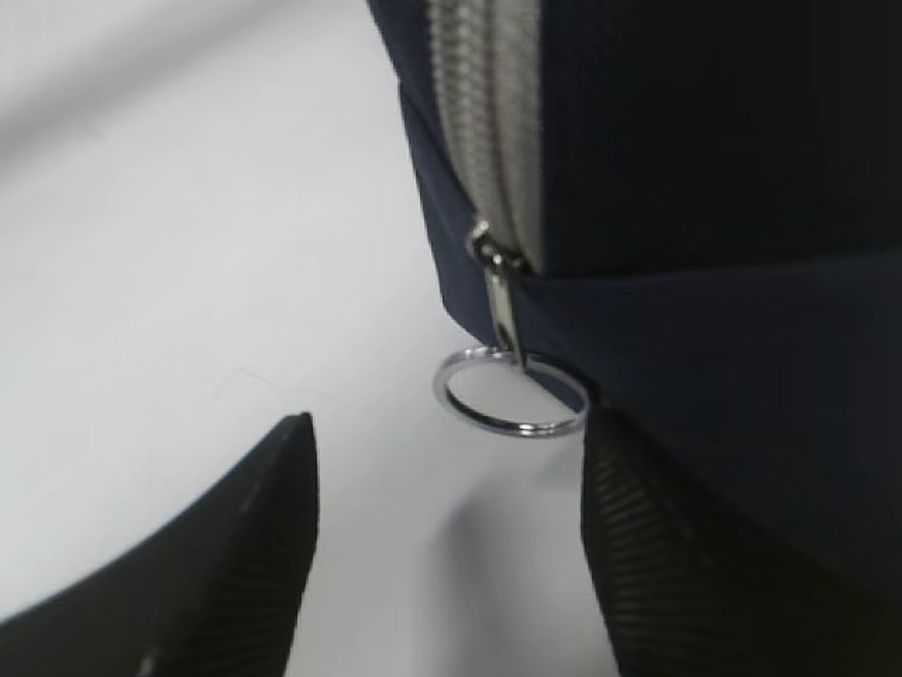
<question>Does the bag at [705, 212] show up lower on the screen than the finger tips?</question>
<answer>no</answer>
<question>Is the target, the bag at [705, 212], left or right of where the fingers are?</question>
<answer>right</answer>
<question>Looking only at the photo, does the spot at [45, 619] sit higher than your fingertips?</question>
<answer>no</answer>
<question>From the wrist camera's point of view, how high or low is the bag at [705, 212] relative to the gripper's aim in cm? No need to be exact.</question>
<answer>up by 5 centimetres</answer>
